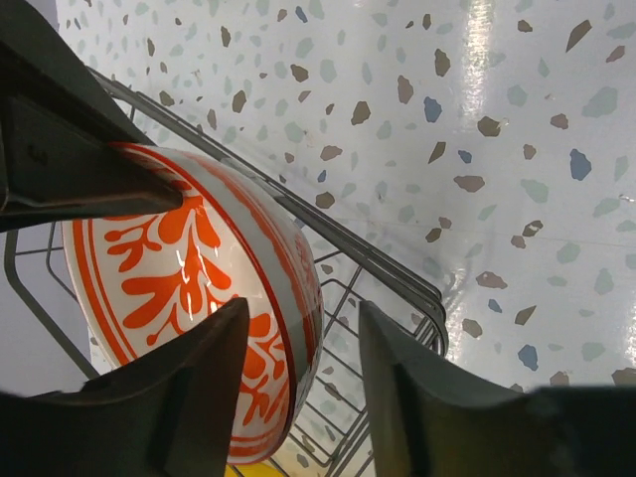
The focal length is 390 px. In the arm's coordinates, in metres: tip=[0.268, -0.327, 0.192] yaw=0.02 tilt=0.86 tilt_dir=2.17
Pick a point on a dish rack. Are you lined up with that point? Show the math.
Dish rack: at (328, 442)
Spot straight below the gripper: (434, 243)
Error right in the picture ~ -0.093 m
Error up in the picture ~ -0.204 m
Picture right, in the arm's axes = (cos(yaw), sin(yaw)) = (cos(0.02), sin(0.02)) = (1.000, 0.020)
Picture up, in the arm's axes = (-sin(yaw), cos(yaw)) = (-0.020, 1.000)
Move = error right * picture right + error up * picture up = -0.093 * (1.000, 0.020) + (-0.204) * (-0.020, 1.000) = (-0.089, -0.206) m
Goal = tip + move = (0.268, -0.327) + (-0.089, -0.206) = (0.179, -0.533) m
Distance to move = sqrt((-0.089)**2 + (-0.206)**2) = 0.224 m
Lined up (within 0.02 m)? 0.224 >= 0.02, so no
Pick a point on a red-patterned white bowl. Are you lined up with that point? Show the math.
Red-patterned white bowl: at (151, 273)
Spot straight below the gripper: (434, 243)
Error right in the picture ~ -0.074 m
Error up in the picture ~ 0.005 m (measured parallel to the ground, though from here the point appears below the landing spot)
Picture right, in the arm's axes = (cos(yaw), sin(yaw)) = (cos(0.02), sin(0.02)) = (1.000, 0.020)
Picture up, in the arm's axes = (-sin(yaw), cos(yaw)) = (-0.020, 1.000)
Move = error right * picture right + error up * picture up = -0.074 * (1.000, 0.020) + 0.005 * (-0.020, 1.000) = (-0.074, 0.004) m
Goal = tip + move = (0.268, -0.327) + (-0.074, 0.004) = (0.194, -0.323) m
Distance to move = sqrt((-0.074)**2 + 0.004**2) = 0.074 m
Lined up (within 0.02 m)? 0.074 >= 0.02, so no
